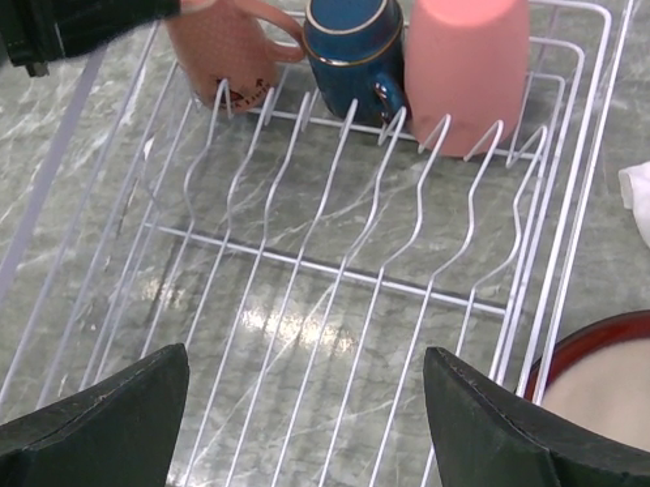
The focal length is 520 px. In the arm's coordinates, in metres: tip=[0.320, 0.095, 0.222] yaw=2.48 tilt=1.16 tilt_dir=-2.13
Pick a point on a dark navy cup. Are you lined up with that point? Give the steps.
Dark navy cup: pixel (353, 33)
Going straight down, the gripper lands at: (390, 404)
Offset right in the picture ≈ -0.001 m
Offset up in the picture ≈ 0.206 m
Picture right, in the arm's axes = (cos(yaw), sin(yaw)) = (cos(2.48), sin(2.48)) = (-0.789, 0.614)
Picture up, in the arm's axes = (-sin(yaw), cos(yaw)) = (-0.614, -0.789)
Move = offset right · picture right + offset up · picture up = -0.001 · (-0.789, 0.614) + 0.206 · (-0.614, -0.789) = (-0.126, -0.163) m
Goal = tip + move = (0.320, 0.095) + (-0.126, -0.163) = (0.194, -0.068) m
Length of the move = √((-0.126)² + (-0.163)²) = 0.206 m
Lined up (within 0.02 m)? 0.206 ≥ 0.02, so no
